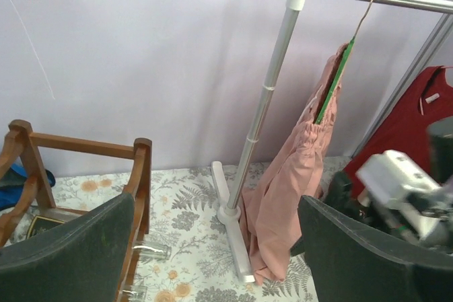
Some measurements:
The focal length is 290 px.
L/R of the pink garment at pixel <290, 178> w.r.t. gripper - right
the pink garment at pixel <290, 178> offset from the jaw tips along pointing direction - 18 cm
